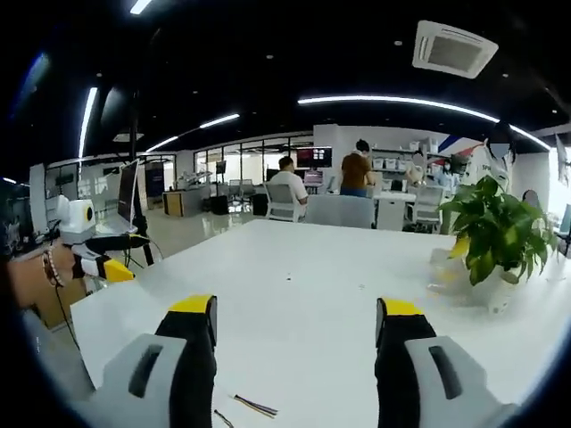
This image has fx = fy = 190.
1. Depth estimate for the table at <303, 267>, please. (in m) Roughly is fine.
0.6 m
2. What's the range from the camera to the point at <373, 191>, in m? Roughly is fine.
2.6 m
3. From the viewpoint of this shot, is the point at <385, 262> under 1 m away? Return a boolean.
true
